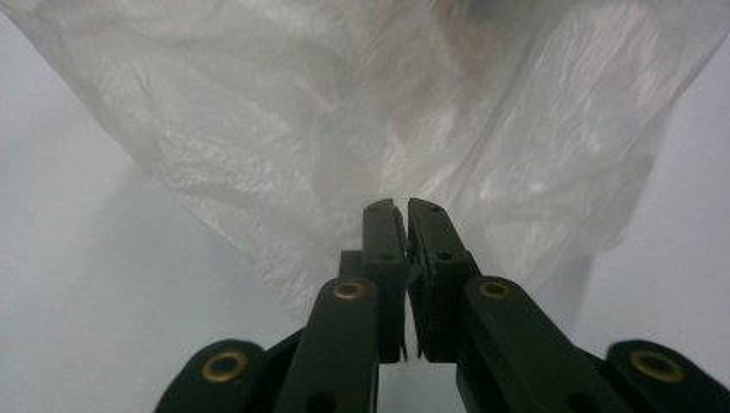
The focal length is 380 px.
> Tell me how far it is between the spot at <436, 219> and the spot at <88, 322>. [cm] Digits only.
13.4
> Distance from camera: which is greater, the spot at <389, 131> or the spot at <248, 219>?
spot at <389, 131>
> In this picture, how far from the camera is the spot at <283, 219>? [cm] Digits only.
14.3
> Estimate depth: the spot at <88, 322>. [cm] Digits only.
13.7
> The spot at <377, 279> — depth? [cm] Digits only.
7.7
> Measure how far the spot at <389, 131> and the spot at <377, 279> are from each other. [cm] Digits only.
10.3
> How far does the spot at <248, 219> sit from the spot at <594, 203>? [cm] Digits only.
13.5
